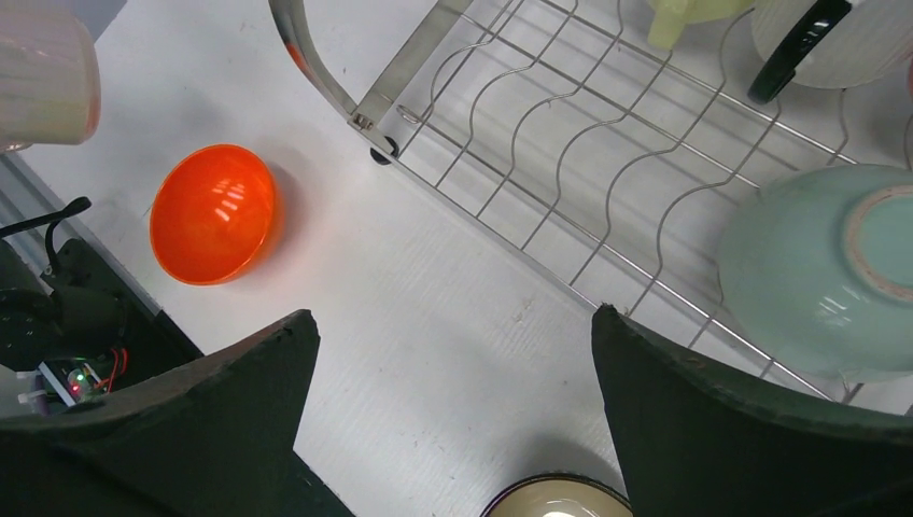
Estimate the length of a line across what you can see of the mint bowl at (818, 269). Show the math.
Actual size ≈ 10.6 cm
Edges: (815, 170), (815, 375)
Apparent size = 375 - 170 = 205 px
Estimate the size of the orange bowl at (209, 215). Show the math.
Actual size ≈ 11.2 cm
Edges: (156, 260), (271, 173)
Apparent size = √((271 - 156)² + (260 - 173)²) = 144 px
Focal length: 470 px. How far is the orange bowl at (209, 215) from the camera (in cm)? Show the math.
Distance = focal length · actual size / apparent size = 470 · 11.2 / 144 = 36.6 cm
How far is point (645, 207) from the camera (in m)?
0.336
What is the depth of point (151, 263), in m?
0.428
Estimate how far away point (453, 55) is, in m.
0.397
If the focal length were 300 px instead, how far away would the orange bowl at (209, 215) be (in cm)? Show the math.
Distance = focal length · actual size / apparent size = 300 · 11.2 / 144 = 23.3 cm
